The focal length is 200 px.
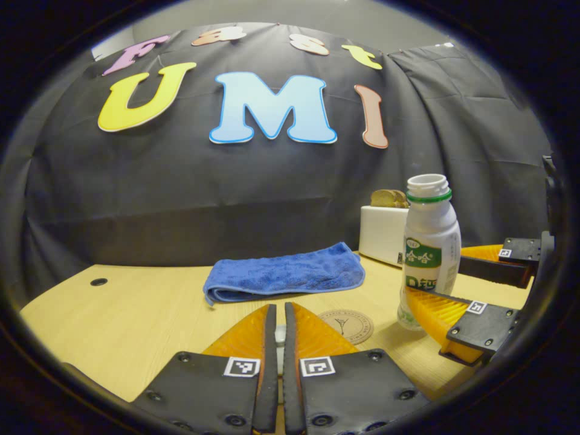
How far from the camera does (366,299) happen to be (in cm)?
31.8

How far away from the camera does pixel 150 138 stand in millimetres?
424

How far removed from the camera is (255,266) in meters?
0.472

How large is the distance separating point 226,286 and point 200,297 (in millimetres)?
82

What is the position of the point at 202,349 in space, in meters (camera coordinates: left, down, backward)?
(0.117, 0.204, -0.187)

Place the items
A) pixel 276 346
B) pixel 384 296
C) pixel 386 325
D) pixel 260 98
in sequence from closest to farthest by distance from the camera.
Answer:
pixel 276 346, pixel 386 325, pixel 384 296, pixel 260 98

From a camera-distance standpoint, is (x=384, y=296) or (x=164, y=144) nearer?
(x=384, y=296)

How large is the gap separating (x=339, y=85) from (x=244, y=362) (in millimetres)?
848

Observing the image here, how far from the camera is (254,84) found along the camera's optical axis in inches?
19.26

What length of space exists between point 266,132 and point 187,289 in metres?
0.522

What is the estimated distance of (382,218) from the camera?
1.595 ft

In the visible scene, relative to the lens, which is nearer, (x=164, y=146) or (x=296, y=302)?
(x=296, y=302)

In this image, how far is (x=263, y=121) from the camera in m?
0.514

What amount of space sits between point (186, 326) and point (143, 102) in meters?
0.715

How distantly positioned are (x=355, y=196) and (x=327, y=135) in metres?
0.248

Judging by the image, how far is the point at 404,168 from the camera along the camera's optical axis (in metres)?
0.681

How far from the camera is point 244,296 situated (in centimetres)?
34.6

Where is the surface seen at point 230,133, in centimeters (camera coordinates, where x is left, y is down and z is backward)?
(16.9, -27.9, -50.0)

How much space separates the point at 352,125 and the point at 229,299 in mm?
696

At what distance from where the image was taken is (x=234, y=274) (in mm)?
411

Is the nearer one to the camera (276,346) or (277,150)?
(276,346)

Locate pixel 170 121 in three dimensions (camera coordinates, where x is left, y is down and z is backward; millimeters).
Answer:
(353, -333, -438)

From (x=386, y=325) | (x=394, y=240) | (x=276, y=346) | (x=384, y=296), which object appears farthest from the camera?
(x=394, y=240)
